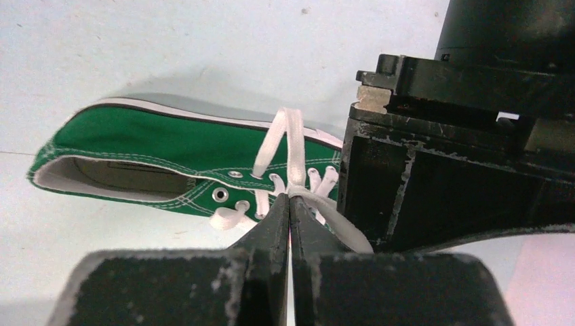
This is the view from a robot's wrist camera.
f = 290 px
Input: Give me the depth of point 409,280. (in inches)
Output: 1.3 inches.
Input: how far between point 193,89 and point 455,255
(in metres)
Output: 0.223 metres.
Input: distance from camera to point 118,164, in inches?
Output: 7.5 inches.
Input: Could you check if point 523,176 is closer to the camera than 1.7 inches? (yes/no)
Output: No.
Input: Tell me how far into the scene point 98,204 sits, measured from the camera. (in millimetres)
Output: 224 millimetres.
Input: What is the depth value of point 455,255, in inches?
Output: 1.4 inches.
